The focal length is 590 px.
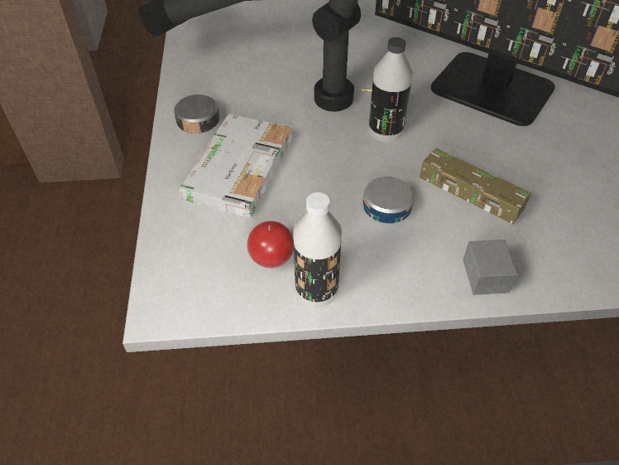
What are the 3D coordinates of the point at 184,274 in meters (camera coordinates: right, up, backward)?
(-0.198, -0.067, -0.929)

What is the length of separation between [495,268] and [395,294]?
0.152 m

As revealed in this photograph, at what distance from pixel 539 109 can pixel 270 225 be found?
62.7cm

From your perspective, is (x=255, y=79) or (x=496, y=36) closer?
(x=496, y=36)

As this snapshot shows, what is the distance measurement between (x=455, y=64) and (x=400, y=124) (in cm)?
27.4

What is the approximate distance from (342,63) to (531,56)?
366 millimetres

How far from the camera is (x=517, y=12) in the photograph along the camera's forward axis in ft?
3.580

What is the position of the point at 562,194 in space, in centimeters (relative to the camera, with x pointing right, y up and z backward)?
(44.5, 6.7, -103.9)

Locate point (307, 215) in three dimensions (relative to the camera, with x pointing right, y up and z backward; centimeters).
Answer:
(-0.3, 2.2, -77.3)

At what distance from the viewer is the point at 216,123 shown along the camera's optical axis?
1152 millimetres

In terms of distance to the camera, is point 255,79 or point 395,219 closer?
point 395,219

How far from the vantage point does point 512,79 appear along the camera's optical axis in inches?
48.64

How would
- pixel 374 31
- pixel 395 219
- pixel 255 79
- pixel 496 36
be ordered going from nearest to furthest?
pixel 395 219 < pixel 496 36 < pixel 255 79 < pixel 374 31

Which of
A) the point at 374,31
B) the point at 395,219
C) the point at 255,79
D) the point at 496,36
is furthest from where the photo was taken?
the point at 374,31

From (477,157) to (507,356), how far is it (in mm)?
979

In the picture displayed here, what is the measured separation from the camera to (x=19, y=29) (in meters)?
1.843

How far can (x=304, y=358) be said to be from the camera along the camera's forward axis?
185.9 centimetres

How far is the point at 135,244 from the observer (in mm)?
2154

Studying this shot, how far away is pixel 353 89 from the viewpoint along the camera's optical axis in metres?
1.181

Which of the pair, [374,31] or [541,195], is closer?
[541,195]

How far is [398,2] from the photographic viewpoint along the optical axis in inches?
48.00

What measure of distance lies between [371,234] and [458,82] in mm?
455

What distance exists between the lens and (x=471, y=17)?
1150 mm
